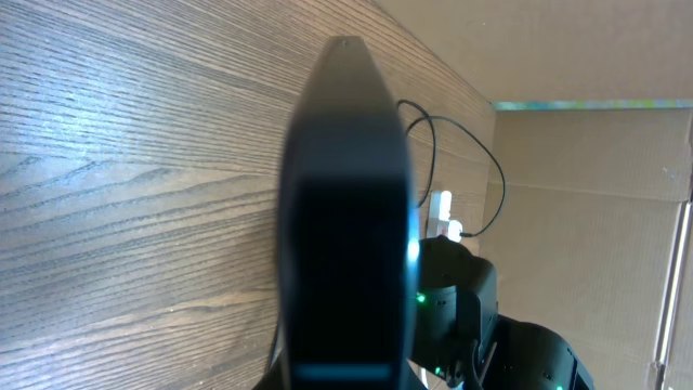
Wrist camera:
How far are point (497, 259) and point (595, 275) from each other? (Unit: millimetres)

237 mm

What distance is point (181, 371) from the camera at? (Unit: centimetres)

32.1 cm

